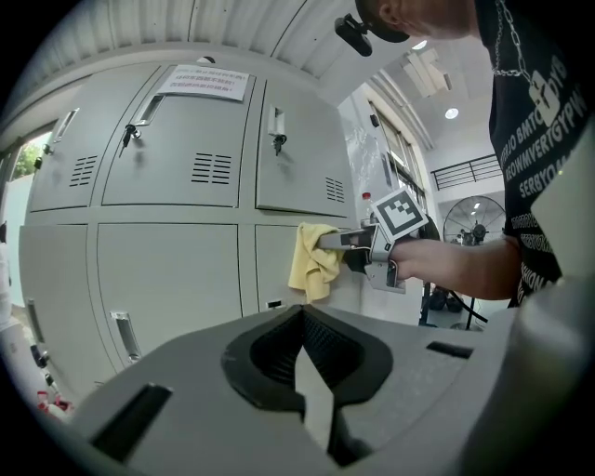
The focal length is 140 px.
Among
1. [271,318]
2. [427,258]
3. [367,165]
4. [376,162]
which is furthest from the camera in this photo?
[376,162]

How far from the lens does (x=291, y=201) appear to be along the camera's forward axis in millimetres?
285

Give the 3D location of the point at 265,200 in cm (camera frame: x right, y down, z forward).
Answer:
(-6.3, -6.9, 25.6)

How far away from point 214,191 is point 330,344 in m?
0.267

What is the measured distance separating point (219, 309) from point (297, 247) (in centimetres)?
18.6

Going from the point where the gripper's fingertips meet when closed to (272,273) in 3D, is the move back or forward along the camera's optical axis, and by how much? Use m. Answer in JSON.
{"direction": "forward", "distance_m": 0.153}

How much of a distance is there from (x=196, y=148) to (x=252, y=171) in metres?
0.119

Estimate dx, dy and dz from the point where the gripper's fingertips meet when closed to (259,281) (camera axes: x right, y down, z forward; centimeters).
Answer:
(-8.0, 2.9, 13.9)

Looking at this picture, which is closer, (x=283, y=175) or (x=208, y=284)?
(x=208, y=284)

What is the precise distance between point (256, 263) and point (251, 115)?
334 mm

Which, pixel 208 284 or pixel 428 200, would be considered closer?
pixel 208 284

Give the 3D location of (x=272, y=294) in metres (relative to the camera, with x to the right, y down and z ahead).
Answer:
(-0.050, 0.111, 0.259)

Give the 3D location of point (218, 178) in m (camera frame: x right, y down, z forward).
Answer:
(-0.145, -0.108, 0.225)

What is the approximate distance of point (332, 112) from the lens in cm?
40.3

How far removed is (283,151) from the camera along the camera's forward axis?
282 millimetres

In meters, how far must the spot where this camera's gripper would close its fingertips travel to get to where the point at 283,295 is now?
0.176

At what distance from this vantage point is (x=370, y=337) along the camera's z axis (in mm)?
55

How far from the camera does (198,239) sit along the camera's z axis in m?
0.203

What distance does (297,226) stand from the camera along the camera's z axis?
0.298 metres

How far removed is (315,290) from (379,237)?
167 mm

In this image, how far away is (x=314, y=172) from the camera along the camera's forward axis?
327mm

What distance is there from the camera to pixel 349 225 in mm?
382

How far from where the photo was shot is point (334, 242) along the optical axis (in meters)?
0.250

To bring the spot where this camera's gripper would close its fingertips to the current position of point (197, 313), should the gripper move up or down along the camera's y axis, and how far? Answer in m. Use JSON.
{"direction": "down", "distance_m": 0.075}

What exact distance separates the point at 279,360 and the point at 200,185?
26.9 centimetres

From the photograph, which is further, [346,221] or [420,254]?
[346,221]

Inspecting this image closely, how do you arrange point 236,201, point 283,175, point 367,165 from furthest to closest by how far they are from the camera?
1. point 367,165
2. point 283,175
3. point 236,201
